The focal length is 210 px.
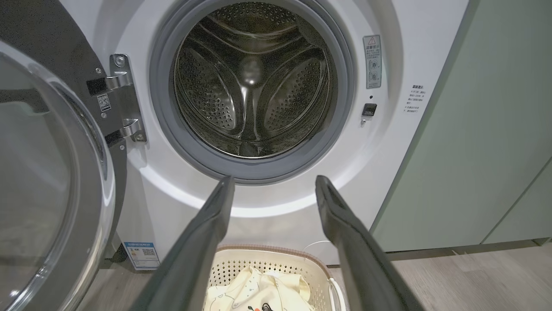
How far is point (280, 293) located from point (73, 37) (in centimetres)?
49.2

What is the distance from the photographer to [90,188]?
221 millimetres

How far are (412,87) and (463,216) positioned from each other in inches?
17.17

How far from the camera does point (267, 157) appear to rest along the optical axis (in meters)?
0.455

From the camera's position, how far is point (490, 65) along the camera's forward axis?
32.7 cm

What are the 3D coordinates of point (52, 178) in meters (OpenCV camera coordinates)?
(-0.244, 0.030, 0.220)

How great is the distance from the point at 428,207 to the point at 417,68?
0.353 m

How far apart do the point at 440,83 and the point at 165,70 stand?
0.433 m

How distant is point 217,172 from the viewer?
0.414 m

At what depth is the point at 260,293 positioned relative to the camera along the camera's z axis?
408 millimetres

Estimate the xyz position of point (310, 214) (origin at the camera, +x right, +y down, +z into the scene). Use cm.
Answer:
(7.7, 14.0, 46.7)

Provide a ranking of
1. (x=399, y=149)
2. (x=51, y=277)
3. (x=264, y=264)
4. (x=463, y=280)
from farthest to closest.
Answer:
(x=463, y=280), (x=264, y=264), (x=399, y=149), (x=51, y=277)

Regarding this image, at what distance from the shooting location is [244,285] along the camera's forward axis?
1.479 feet

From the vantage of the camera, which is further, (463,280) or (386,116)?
(463,280)

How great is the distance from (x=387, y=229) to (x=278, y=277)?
0.960ft

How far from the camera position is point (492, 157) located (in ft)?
1.435

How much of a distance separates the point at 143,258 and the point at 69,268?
13.68 inches

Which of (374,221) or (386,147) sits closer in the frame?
(386,147)

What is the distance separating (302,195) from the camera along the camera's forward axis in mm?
460

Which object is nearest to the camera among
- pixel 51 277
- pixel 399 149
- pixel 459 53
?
pixel 51 277

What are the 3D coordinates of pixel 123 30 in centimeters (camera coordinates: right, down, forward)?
(-20.5, -16.3, 27.6)

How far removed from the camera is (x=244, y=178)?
0.426m

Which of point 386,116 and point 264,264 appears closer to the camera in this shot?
point 386,116
